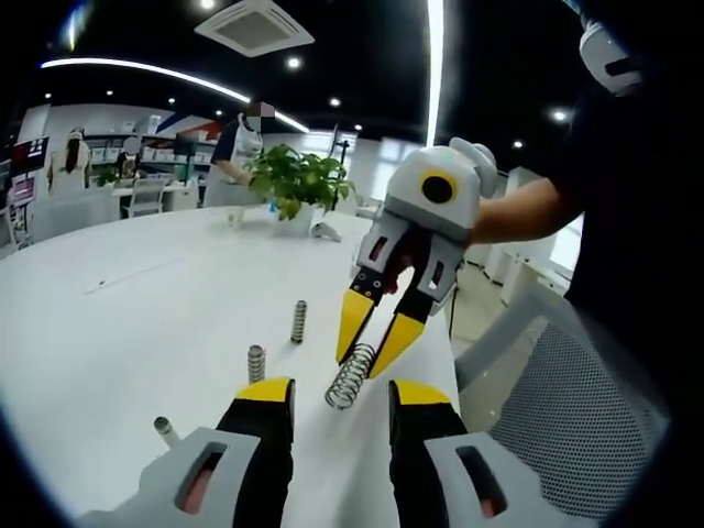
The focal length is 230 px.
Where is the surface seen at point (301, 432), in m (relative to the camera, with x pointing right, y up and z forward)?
(-0.039, -0.136, 0.162)

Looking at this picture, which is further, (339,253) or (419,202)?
(339,253)

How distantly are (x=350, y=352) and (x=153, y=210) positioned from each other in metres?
3.029

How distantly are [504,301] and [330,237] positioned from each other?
11.925ft

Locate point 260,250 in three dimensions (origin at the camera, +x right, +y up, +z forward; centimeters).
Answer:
(-23.6, 6.2, 59.6)

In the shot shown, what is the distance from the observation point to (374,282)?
16.3 cm

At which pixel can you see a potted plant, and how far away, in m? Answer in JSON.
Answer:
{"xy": [297, 175], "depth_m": 0.722}

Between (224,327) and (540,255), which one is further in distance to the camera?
(540,255)

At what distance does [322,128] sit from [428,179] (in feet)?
18.022

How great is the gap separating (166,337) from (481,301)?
12.116 ft

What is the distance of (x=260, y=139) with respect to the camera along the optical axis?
124.8 cm

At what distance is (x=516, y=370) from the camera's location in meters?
0.224

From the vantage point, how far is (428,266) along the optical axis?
0.556ft

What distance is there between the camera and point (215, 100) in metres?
3.442

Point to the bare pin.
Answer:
[165,430]

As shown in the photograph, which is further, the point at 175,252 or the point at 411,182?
the point at 175,252

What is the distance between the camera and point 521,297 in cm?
25.0

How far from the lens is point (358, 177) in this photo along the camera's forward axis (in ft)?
15.720

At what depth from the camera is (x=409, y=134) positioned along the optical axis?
4202mm
